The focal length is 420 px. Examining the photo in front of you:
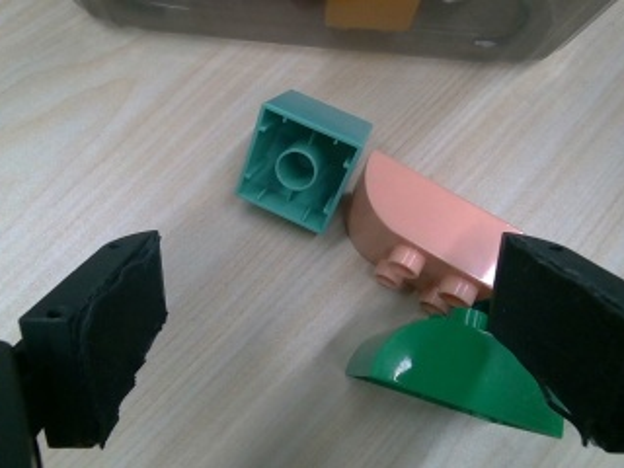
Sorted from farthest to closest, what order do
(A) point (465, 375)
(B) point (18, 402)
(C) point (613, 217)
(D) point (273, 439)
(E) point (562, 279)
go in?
(C) point (613, 217) → (D) point (273, 439) → (A) point (465, 375) → (E) point (562, 279) → (B) point (18, 402)

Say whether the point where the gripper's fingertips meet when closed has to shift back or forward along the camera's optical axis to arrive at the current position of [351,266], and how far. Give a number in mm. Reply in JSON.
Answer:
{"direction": "forward", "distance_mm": 28}

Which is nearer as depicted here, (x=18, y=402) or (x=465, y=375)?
(x=18, y=402)

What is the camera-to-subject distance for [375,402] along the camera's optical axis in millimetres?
130

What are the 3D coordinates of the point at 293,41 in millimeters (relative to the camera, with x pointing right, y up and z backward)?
(-7, 74, -162)

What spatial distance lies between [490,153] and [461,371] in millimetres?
90

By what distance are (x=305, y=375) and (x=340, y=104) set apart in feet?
0.321

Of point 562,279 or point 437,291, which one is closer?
point 562,279

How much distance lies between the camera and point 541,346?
8.1cm

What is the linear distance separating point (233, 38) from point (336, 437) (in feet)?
0.481

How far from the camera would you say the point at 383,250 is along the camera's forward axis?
0.126m

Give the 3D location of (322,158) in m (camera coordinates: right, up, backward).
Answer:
(0.003, 0.023, -0.132)

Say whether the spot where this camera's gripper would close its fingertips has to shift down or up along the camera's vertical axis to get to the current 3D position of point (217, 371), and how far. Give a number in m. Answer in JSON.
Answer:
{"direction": "down", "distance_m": 0.035}

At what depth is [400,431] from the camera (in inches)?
5.07

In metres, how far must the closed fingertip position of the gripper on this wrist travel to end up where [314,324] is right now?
0.030

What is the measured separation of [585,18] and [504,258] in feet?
0.353

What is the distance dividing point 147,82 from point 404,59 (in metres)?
0.100

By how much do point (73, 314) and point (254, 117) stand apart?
109mm

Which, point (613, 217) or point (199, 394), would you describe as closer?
point (199, 394)

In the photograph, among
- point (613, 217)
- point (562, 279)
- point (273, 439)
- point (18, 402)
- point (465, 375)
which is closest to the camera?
point (18, 402)

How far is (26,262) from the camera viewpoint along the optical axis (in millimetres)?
132

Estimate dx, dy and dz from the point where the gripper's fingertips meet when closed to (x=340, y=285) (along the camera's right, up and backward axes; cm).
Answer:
(0.5, -0.9, -2.6)

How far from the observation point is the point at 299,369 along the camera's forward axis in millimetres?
131

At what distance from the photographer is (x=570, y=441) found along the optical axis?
133 mm

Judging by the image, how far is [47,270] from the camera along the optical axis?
0.132 meters

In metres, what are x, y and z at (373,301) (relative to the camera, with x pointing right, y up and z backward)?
(0.020, -0.022, -0.140)

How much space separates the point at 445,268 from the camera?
11.5 cm
